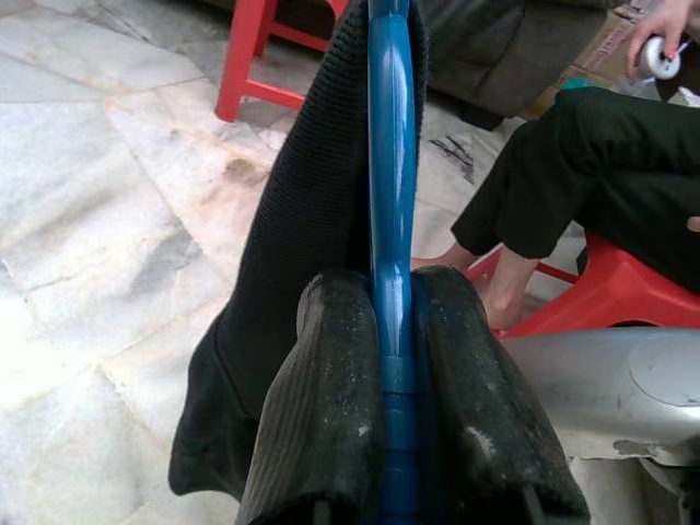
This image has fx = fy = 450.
For this image, is the surface at (x=67, y=436) less than 1000 mm away from the camera? Format: JSON

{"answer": true}

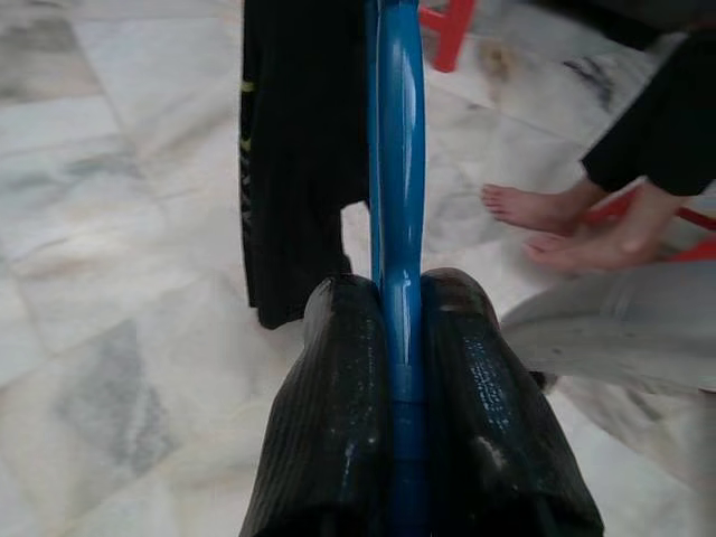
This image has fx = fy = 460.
For this image, is the surface at (x=204, y=443) less than 1000 mm away from the camera? Format: JSON

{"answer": true}

